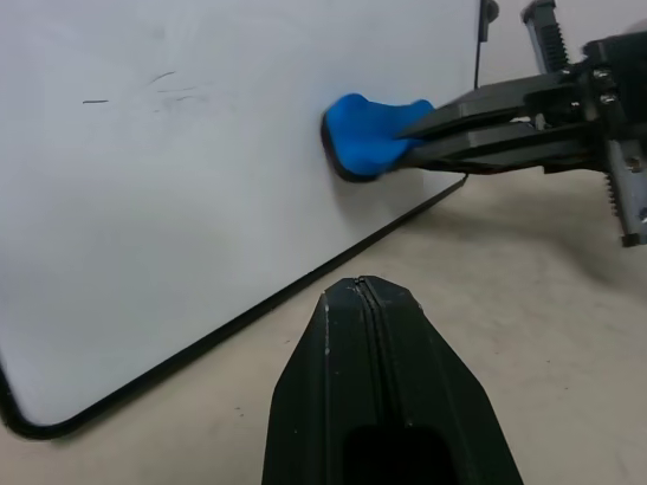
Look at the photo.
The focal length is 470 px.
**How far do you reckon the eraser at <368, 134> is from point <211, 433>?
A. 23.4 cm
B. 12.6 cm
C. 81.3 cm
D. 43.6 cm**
B.

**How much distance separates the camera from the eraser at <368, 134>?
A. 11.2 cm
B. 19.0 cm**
B.

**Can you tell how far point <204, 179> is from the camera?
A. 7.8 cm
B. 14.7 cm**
B.

